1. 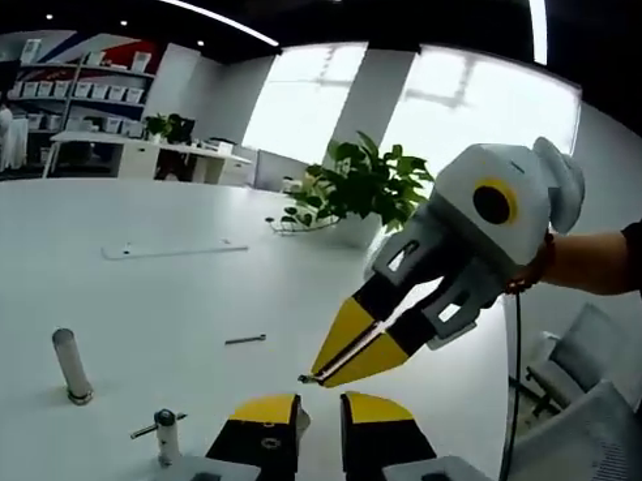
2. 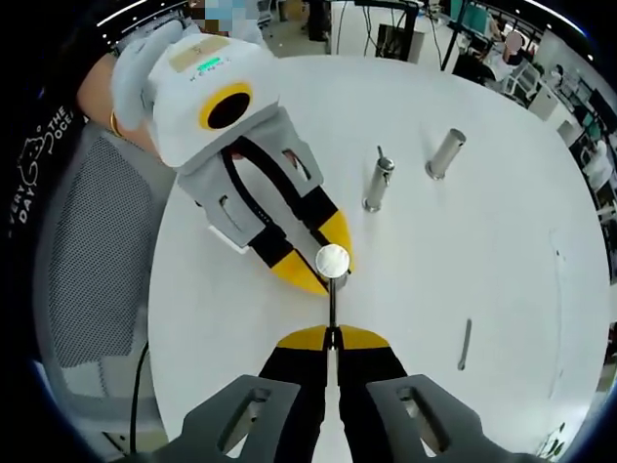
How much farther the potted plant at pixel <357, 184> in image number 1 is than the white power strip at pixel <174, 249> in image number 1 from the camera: 34.9 cm.
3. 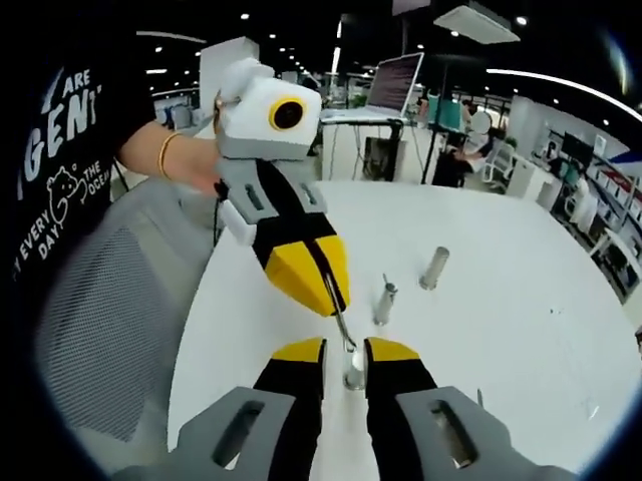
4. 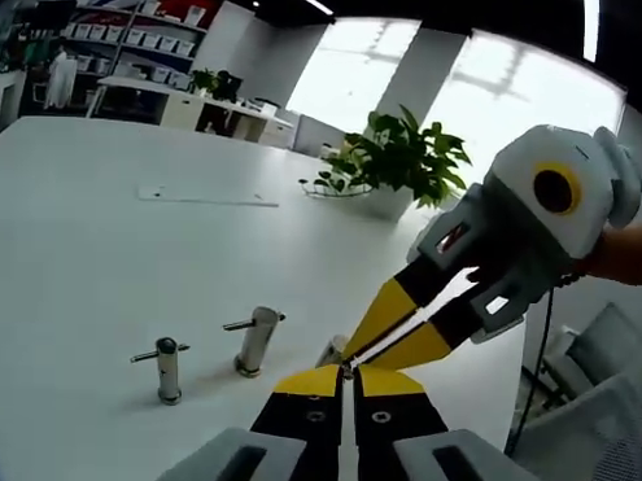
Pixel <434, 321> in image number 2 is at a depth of 14.8 cm.
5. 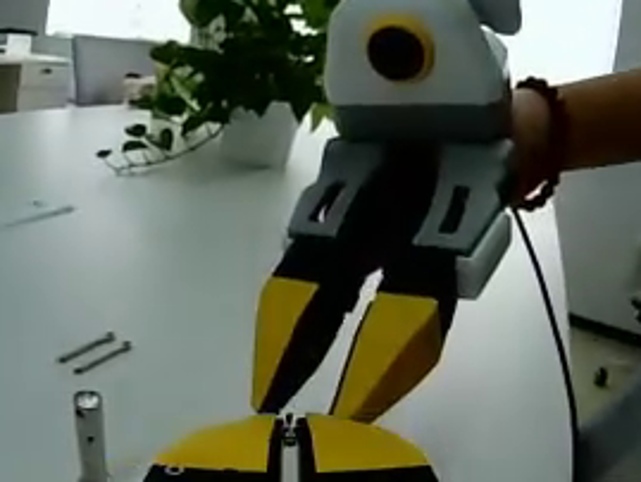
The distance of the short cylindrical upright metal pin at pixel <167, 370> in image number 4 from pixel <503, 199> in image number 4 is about 22.0 cm.
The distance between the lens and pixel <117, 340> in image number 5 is 34.7 cm.
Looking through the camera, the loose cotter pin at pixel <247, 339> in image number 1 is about 29.7 cm away.
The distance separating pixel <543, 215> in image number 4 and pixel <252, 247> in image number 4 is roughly 35.7 cm.
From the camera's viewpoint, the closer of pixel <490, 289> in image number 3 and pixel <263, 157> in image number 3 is pixel <263, 157> in image number 3.
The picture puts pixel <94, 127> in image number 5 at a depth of 101.5 cm.
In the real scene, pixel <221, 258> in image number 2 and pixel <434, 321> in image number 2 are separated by 20.9 cm, point to point.
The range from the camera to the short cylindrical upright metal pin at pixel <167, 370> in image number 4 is 13.4 cm.
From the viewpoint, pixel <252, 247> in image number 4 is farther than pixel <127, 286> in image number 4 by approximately 17.0 cm.
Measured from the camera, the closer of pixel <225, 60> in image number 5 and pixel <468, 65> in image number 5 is pixel <468, 65> in image number 5.
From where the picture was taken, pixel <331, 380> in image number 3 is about 18.2 cm away.
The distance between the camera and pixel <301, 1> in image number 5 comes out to 81.3 cm.
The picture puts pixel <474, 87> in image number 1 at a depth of 216.3 cm.
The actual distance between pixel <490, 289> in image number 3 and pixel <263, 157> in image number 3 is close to 36.1 cm.
